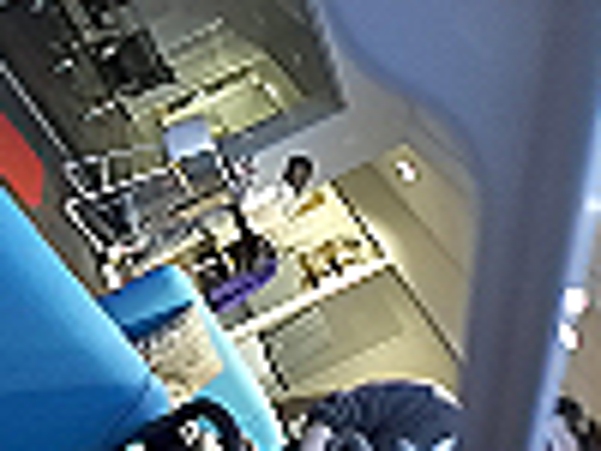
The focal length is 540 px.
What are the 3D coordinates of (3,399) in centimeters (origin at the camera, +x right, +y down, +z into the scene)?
(-57.6, 33.8, 101.3)

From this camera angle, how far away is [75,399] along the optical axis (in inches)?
42.89

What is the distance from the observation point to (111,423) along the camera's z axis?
115.5cm

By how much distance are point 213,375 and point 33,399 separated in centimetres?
130.4

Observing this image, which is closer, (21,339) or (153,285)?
(21,339)

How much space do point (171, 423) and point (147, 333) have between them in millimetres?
1055

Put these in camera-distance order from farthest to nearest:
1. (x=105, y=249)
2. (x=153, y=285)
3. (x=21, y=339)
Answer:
(x=105, y=249), (x=153, y=285), (x=21, y=339)

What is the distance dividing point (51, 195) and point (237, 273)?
159.1cm

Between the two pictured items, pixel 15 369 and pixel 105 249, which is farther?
pixel 105 249

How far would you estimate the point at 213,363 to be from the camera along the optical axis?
2.274m

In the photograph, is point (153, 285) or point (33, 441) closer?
point (33, 441)

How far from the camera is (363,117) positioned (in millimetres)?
5027

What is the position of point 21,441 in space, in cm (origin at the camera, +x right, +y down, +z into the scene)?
(-57.2, 44.3, 107.1)

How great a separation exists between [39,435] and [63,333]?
24.7 cm

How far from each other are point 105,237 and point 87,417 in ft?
11.074

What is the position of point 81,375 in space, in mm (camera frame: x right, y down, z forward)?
(-447, 307, 1076)

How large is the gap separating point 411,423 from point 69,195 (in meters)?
3.345

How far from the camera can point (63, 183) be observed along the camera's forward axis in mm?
3946

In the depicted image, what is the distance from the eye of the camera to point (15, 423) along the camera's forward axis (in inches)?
41.21

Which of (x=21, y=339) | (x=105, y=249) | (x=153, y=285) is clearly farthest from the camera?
(x=105, y=249)

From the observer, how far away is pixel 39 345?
1007mm

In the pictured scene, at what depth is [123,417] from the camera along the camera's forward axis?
116.7 cm

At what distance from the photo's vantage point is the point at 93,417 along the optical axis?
1128mm
